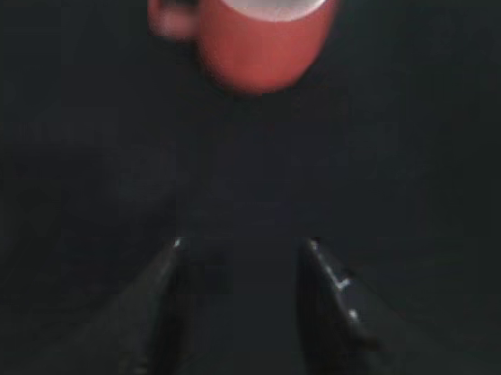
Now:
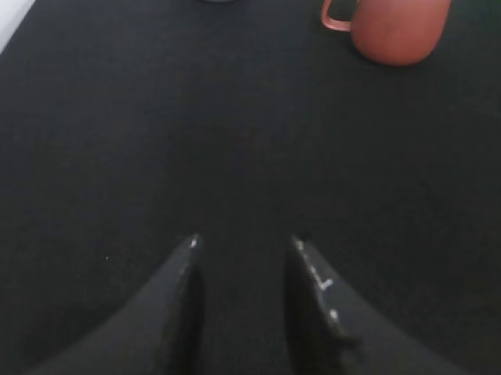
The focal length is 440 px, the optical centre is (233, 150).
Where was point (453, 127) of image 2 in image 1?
[327, 194]
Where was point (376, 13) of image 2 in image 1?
[224, 35]
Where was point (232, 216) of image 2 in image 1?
out of view
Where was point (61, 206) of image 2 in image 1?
out of view
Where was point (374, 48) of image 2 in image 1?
[229, 76]
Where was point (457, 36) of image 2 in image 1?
[338, 27]
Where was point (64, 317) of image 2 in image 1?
out of view
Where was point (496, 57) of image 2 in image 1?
[384, 62]
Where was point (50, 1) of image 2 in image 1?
out of view
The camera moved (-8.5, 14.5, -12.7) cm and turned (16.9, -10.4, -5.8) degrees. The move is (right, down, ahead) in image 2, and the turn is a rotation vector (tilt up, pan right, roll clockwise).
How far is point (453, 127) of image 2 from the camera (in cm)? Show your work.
Match in image 1: (327, 194)
Lens distortion: small
With the camera's turn undone = (327, 194) rotated by (-16.9, 10.4, 5.8) degrees = (414, 356)
Disparity in y = 356 - 127 = 229 px
Pixels from centre = 356 - 150 = 206 px
Depth = (focal length · move down - pixels from centre · move ahead) / disparity = (440 · 14.5 - 206 · (-12.7)) / 229 = (6380 - (-2616.2)) / 229 = 8996.2 / 229 = 39.3 cm
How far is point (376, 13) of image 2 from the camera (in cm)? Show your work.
Match in image 1: (224, 35)
Lens distortion: small
With the camera's turn undone = (224, 35) rotated by (-16.9, 10.4, 5.8) degrees = (309, 170)
Disparity in y = 170 - 13 = 157 px
Pixels from centre = 170 - 150 = 20 px
Depth = (focal length · move down - pixels from centre · move ahead) / disparity = (440 · 14.5 - 20 · (-12.7)) / 157 = (6380 - (-254)) / 157 = 6634 / 157 = 42.3 cm
